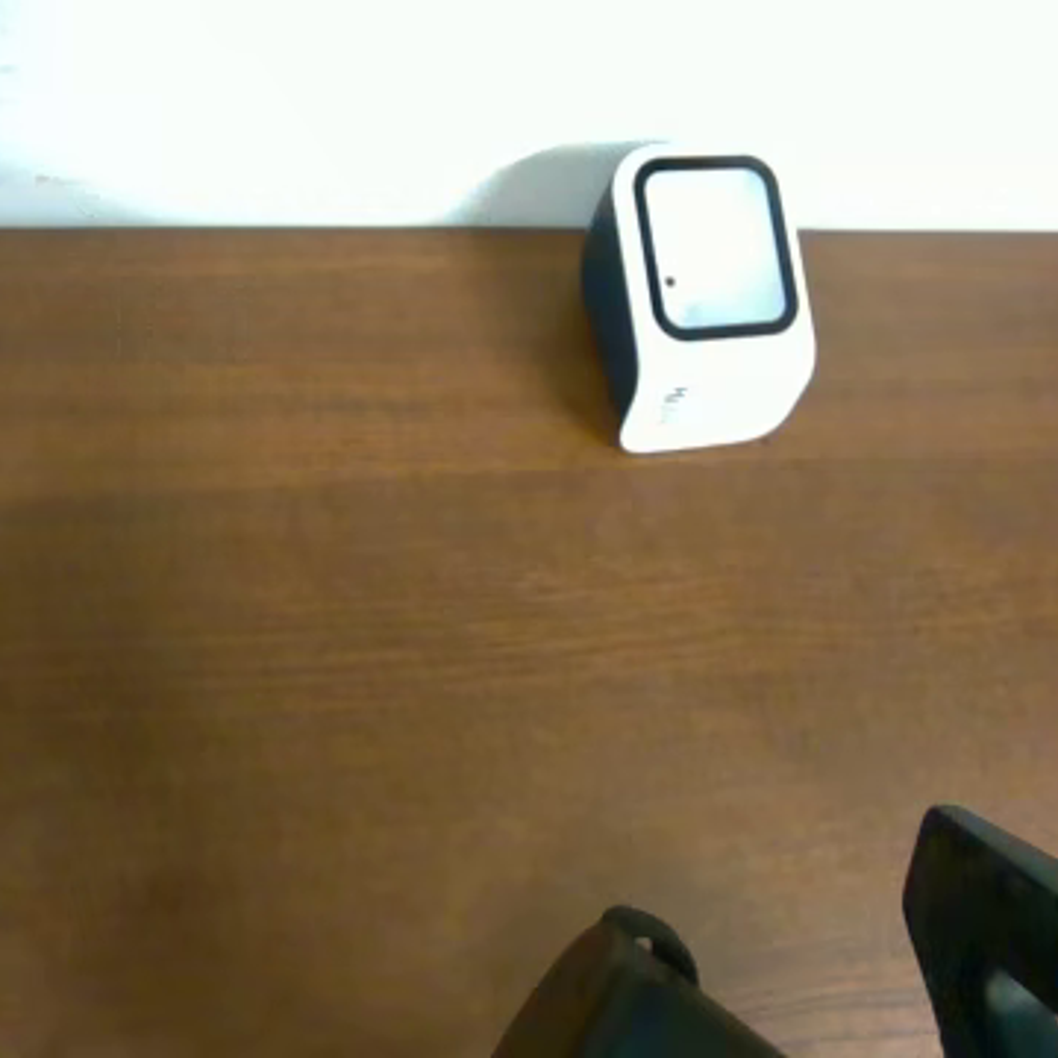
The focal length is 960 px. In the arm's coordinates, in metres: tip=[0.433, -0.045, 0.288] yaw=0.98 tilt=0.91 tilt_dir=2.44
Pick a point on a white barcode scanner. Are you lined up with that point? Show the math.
White barcode scanner: at (695, 295)
Going straight down, the gripper lands at: (330, 960)
Gap right in the picture ≈ 0.147 m
Gap up in the picture ≈ 0.280 m
Picture right, in the arm's axes = (cos(yaw), sin(yaw)) = (cos(0.98), sin(0.98)) = (0.557, 0.830)
Picture up, in the arm's axes = (-sin(yaw), cos(yaw)) = (-0.830, 0.557)
Move = gap right * picture right + gap up * picture up = 0.147 * (0.557, 0.830) + 0.280 * (-0.830, 0.557) = (-0.151, 0.278) m
Goal = tip + move = (0.433, -0.045) + (-0.151, 0.278) = (0.282, 0.233) m
Distance to move = sqrt((-0.151)^2 + 0.278^2) = 0.316 m
Lined up (within 0.02 m)? 0.316 >= 0.02, so no
